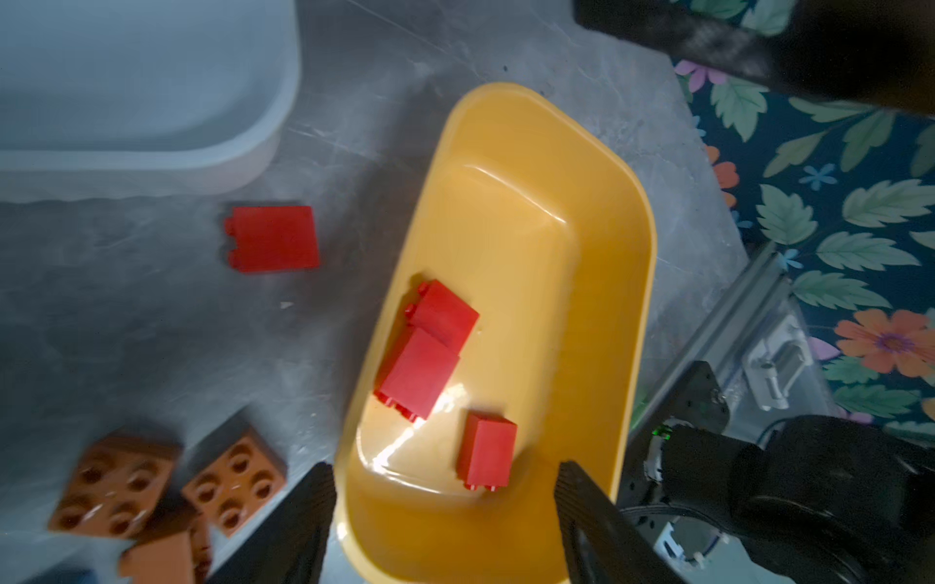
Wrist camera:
Which way is the white tub seen at [147, 92] from the gripper, left or right?
=> left
Align with the yellow tub seen at [533, 228]: left or right?
=> right
how much further forward from the jaw tips to the white tub seen at [147, 92]
Report lengths in cm.
=> 12.8
Should the arm shift up or down, in the image from its camera, to be aimed at the yellow tub seen at [533, 228]?
=> up
